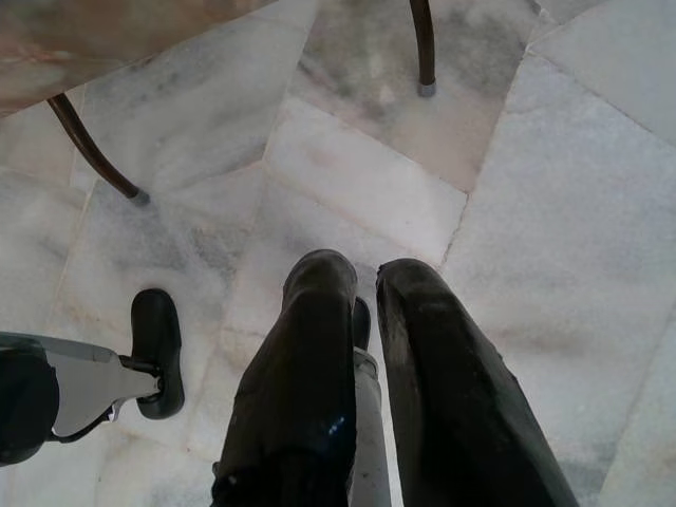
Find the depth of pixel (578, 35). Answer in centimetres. Roughly 62.2 centimetres.
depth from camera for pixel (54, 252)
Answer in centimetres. Roughly 68.2 centimetres.
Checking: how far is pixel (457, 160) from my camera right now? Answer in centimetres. Roughly 62.8 centimetres.
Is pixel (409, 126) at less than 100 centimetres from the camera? Yes.
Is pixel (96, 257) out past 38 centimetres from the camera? Yes.
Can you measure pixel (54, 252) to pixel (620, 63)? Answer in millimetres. Roughly 914 millimetres.
